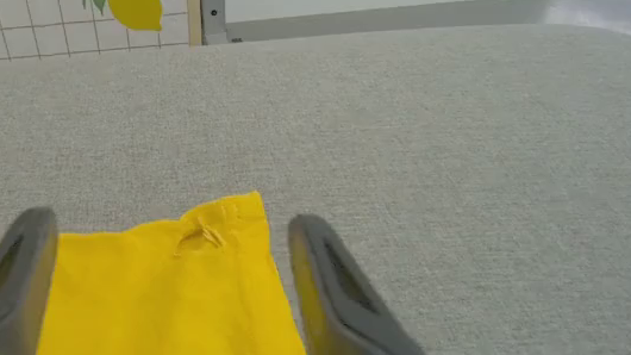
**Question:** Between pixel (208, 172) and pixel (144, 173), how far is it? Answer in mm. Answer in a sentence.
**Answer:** The distance of pixel (144, 173) from pixel (208, 172) is about 32 mm.

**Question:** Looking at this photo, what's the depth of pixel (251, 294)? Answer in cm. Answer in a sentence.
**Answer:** Measured from the camera, pixel (251, 294) is 22.6 cm away.

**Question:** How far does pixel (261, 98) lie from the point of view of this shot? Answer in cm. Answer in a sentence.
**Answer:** From the viewpoint of this photo, pixel (261, 98) is 35.5 cm away.

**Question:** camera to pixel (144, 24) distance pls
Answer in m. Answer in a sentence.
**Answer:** The z-distance from the camera to pixel (144, 24) is 0.890 m.

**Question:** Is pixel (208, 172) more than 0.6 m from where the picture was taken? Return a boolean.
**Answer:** False

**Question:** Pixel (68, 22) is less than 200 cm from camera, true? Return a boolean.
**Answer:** True

